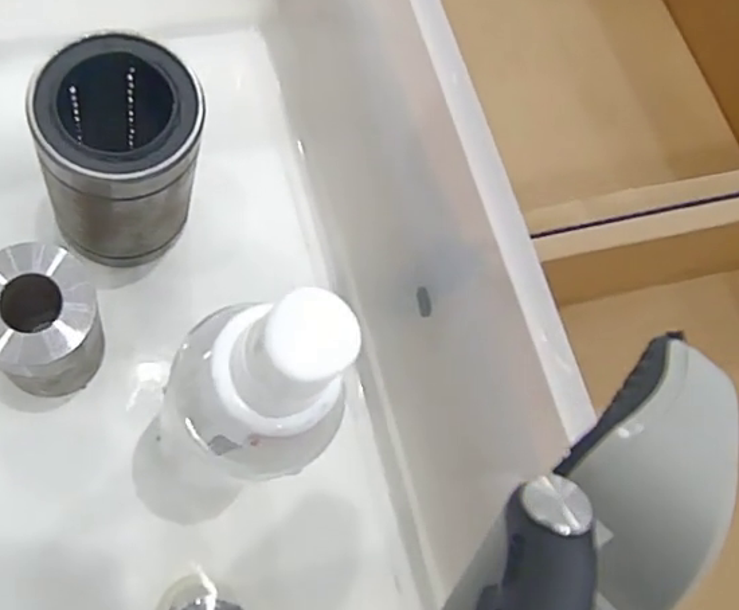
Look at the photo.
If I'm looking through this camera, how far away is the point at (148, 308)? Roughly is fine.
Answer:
roughly 226 millimeters
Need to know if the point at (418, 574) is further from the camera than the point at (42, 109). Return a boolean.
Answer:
true
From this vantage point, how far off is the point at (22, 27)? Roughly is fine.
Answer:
roughly 229 millimeters
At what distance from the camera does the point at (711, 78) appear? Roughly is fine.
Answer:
roughly 344 millimeters
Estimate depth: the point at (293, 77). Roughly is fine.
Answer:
roughly 265 millimeters
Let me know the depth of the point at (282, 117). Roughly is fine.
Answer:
roughly 266 millimeters
